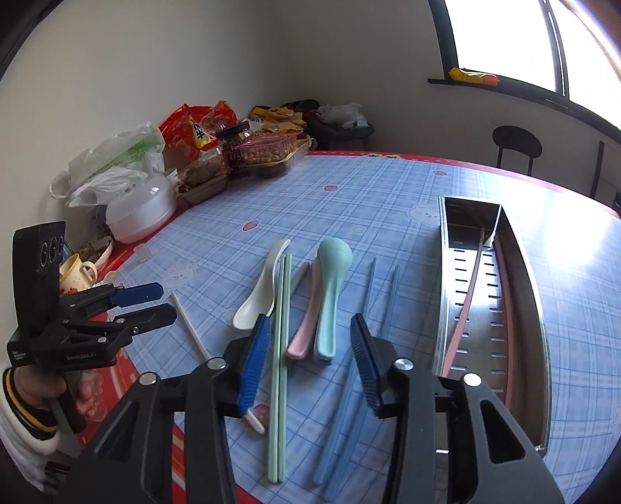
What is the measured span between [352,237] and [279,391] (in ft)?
0.675

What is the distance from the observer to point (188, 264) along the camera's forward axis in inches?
13.03

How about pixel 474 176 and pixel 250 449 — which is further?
pixel 474 176

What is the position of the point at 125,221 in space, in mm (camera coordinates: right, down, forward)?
(-405, -82, 409)

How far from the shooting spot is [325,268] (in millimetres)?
229

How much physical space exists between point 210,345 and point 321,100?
1.370m

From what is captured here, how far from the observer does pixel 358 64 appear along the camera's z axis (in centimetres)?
91.0

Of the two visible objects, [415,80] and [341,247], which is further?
[415,80]

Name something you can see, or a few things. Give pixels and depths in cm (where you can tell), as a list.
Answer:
- pink spoon [307,322]: 20.8 cm
- teal spoon [330,287]: 21.7 cm
- mug [76,271]
- steel tray [525,313]

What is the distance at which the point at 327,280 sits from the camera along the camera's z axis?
0.221m

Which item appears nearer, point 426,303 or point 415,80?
point 426,303

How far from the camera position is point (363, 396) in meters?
0.151

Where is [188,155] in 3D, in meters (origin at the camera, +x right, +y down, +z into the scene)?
(-0.401, -0.342, 0.667)

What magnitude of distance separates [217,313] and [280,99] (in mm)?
1252

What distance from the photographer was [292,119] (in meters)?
0.942

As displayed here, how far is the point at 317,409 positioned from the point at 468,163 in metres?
0.553

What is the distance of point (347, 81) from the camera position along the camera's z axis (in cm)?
100.5

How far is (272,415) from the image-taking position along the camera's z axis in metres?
0.146
